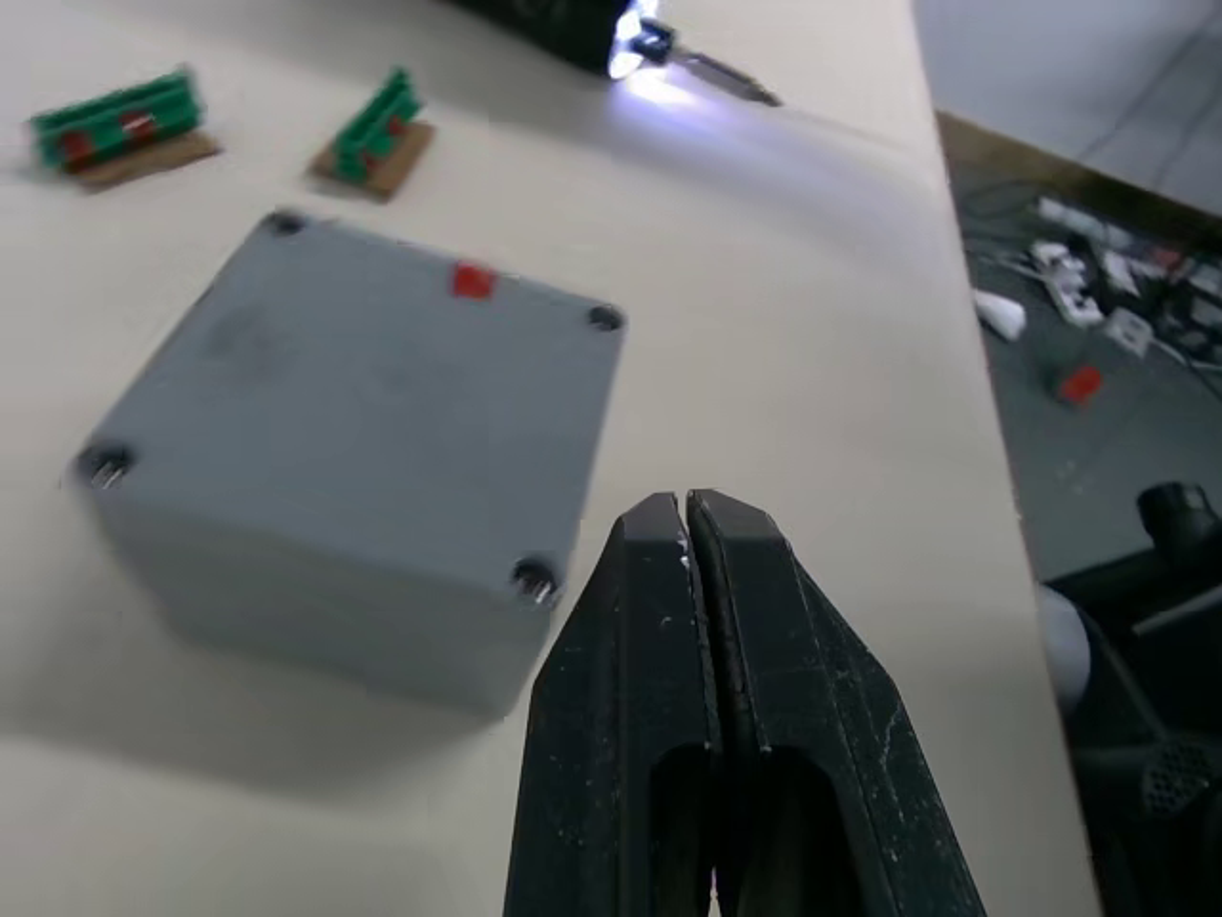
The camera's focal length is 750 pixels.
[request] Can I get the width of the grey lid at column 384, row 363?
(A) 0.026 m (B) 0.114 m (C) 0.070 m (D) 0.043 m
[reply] C
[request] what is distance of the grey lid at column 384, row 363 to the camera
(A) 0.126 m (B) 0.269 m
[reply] A
